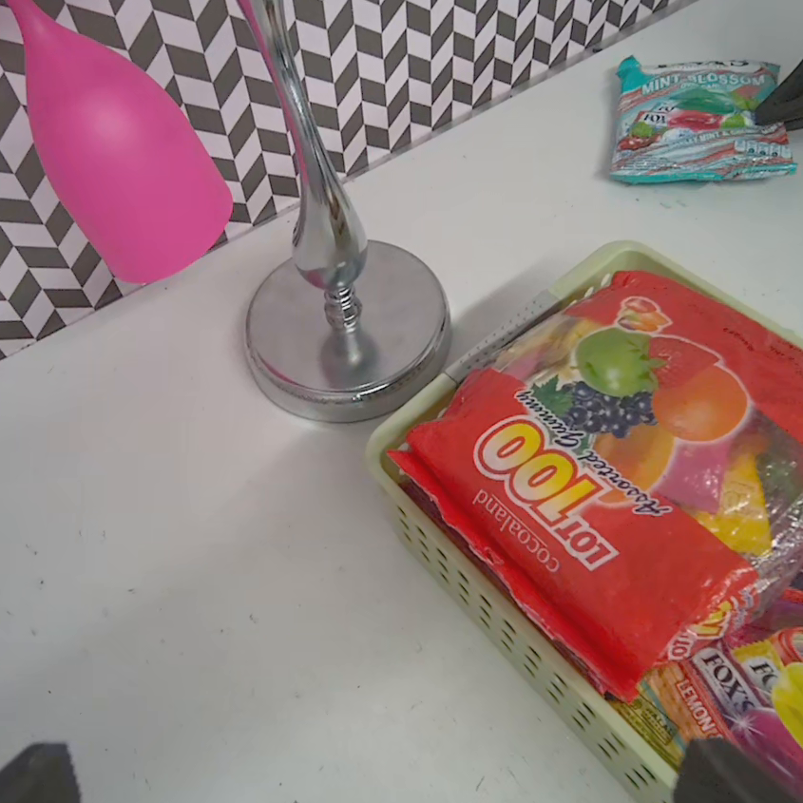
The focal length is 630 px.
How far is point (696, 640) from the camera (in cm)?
23.7
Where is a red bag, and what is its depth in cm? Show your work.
Pixel: (628, 466)
Endpoints: (508, 592), (780, 338)
Span in pixels = √((780 − 508)² + (592 − 338)²) = 372 px
True span ≈ 17.1 cm
Distance from the camera = focal length × true span ÷ span in pixels = 630 × 17.1 ÷ 372 = 29.0 cm
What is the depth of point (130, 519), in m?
0.406
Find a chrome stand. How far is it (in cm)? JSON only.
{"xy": [343, 319], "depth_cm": 43.7}
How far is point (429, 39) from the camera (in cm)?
54.0
